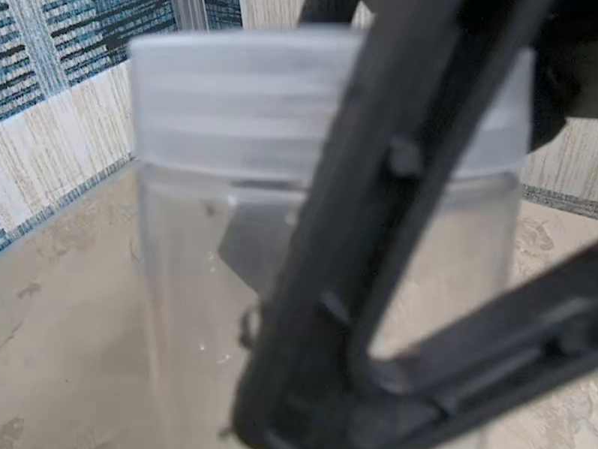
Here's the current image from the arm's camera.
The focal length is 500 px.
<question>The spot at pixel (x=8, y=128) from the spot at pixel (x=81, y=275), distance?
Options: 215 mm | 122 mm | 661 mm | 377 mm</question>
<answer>215 mm</answer>
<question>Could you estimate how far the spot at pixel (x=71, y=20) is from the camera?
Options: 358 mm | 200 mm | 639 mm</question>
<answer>639 mm</answer>
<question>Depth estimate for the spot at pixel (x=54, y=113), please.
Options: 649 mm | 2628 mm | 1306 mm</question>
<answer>649 mm</answer>
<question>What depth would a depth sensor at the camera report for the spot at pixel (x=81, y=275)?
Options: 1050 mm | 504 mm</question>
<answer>504 mm</answer>
